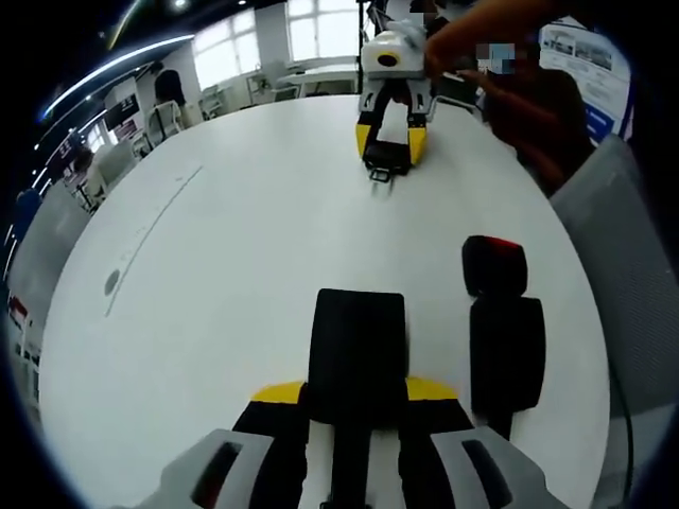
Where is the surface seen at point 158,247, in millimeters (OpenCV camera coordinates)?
(-204, -28, 175)

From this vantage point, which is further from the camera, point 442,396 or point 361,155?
point 361,155

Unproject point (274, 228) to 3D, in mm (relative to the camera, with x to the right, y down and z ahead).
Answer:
(-61, -36, 173)

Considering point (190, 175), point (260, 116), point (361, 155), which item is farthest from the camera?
point (260, 116)

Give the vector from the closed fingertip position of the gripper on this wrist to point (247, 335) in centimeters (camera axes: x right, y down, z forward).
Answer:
(-6.7, -2.0, 1.0)

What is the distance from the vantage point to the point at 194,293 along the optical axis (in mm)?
143

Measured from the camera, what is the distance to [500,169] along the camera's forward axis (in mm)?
224

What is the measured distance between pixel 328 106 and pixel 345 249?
38.7 centimetres

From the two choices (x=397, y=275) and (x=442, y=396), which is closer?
(x=442, y=396)

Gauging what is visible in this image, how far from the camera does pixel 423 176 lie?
205 millimetres

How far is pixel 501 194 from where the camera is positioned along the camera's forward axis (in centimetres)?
19.3

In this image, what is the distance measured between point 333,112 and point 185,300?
0.385 meters

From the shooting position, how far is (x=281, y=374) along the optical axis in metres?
0.113

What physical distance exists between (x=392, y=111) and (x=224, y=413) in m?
0.474

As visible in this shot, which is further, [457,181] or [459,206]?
[457,181]

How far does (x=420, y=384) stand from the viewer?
9.1 cm

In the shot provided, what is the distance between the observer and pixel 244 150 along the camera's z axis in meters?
0.270

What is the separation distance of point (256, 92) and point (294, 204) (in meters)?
3.928

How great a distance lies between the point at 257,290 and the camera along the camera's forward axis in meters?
0.143

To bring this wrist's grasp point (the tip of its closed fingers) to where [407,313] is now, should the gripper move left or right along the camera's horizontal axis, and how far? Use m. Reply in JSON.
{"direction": "right", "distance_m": 0.031}

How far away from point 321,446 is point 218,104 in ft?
14.359

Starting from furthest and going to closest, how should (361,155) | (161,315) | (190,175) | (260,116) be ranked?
(260,116) → (190,175) → (361,155) → (161,315)

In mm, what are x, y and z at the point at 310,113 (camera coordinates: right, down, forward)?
(-74, -300, 341)

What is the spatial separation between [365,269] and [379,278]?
11 millimetres

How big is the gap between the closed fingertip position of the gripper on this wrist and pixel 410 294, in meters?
0.061

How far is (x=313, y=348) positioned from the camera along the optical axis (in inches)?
4.02

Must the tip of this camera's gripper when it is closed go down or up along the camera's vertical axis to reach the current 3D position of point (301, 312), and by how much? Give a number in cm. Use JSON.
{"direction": "up", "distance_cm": 3.5}
